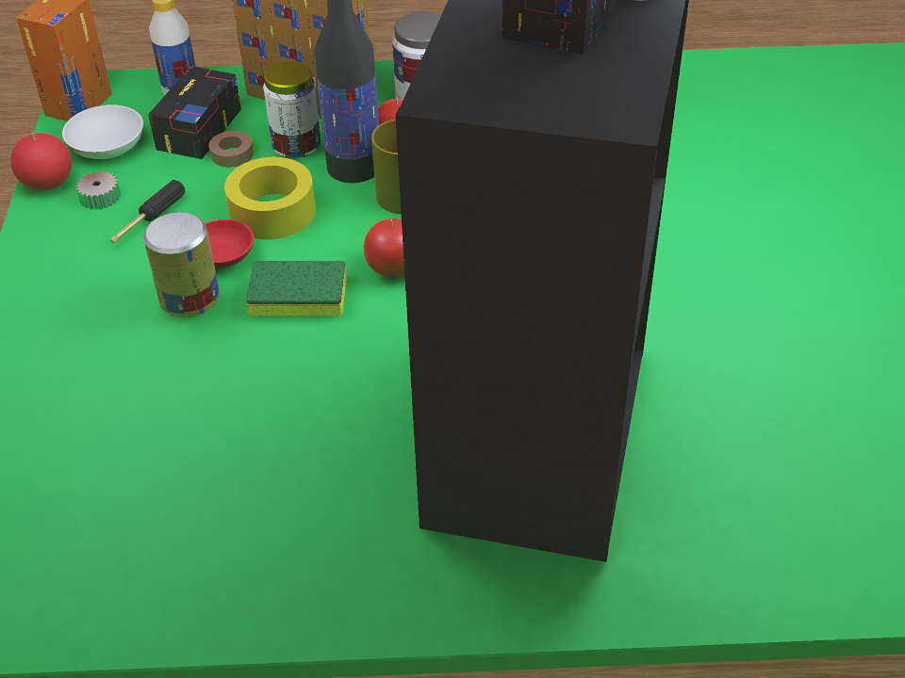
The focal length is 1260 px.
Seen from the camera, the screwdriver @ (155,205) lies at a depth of 1.65 metres.
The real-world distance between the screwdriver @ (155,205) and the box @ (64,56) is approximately 0.28 metres.
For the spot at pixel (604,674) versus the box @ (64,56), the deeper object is the spot at pixel (604,674).
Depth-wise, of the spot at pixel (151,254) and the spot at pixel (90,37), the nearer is the spot at pixel (151,254).
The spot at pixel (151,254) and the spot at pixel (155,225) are 0.04 metres apart.
